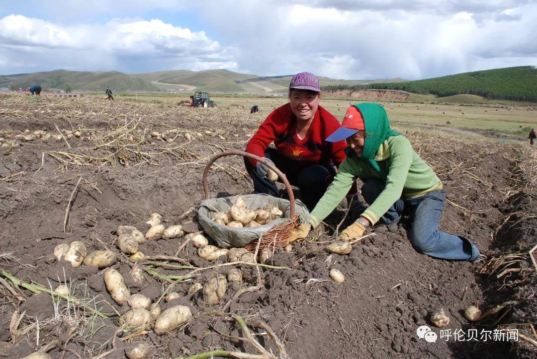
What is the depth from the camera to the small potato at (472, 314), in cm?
230.5
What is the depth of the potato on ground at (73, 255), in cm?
259.2
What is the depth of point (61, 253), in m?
2.57
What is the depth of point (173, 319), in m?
2.13
